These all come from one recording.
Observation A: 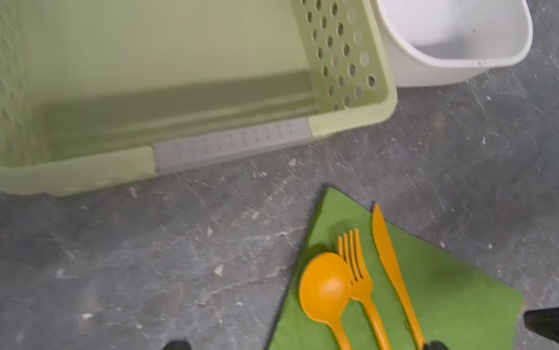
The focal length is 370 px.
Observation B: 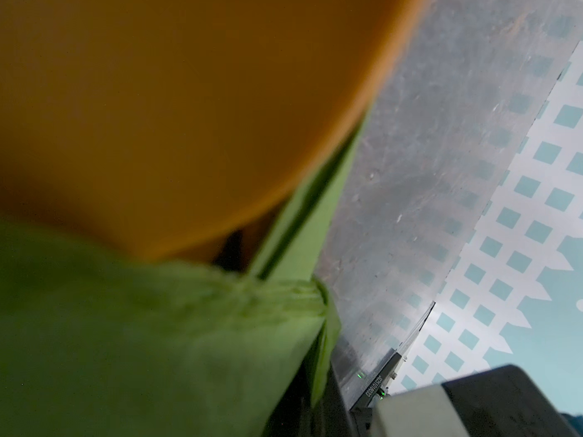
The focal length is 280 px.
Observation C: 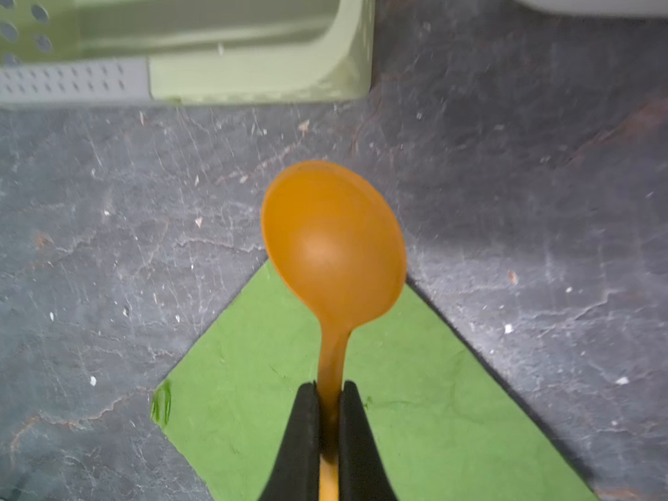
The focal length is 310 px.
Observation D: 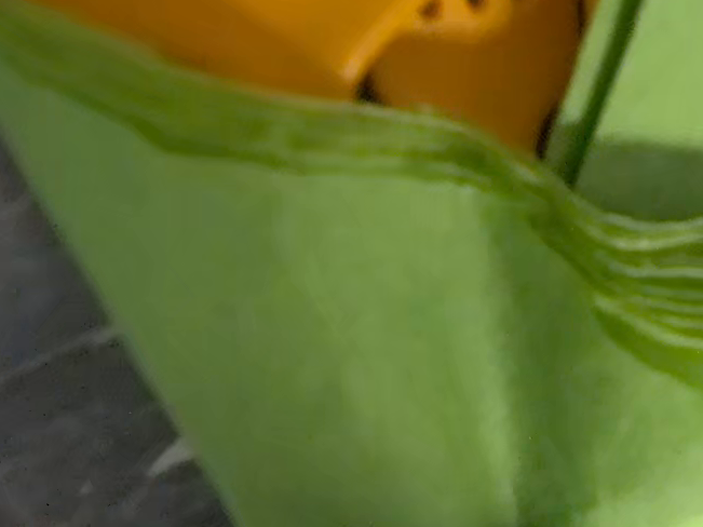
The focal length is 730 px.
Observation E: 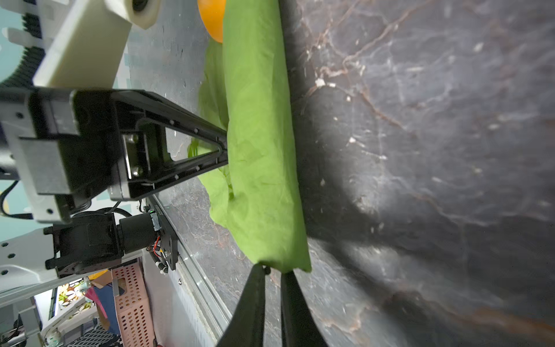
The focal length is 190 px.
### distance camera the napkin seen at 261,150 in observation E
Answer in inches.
3.9 in

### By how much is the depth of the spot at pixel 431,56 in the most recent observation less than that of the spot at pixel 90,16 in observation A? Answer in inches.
7.5 in

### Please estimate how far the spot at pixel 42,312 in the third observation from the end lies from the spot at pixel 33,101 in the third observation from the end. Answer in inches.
8.7 in

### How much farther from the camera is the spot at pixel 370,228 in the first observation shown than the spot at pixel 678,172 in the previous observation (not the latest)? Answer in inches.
8.2 in

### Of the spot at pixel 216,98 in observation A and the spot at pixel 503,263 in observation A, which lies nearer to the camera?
The spot at pixel 216,98 in observation A

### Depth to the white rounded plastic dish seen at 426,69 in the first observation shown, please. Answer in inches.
10.9 in

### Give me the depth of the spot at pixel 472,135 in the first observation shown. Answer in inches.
13.6 in

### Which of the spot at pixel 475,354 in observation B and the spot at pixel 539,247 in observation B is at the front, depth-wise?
The spot at pixel 539,247 in observation B

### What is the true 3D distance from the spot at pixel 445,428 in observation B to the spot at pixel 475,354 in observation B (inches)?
24.4 in

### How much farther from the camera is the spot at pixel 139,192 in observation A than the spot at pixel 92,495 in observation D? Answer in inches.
6.7 in

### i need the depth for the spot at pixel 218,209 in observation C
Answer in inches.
7.5 in

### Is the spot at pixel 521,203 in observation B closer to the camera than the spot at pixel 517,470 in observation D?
No

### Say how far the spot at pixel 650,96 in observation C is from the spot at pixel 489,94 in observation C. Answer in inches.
2.4 in

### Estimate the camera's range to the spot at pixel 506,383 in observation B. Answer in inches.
2.9 in

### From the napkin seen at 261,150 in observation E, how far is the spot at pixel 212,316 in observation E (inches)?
9.7 in

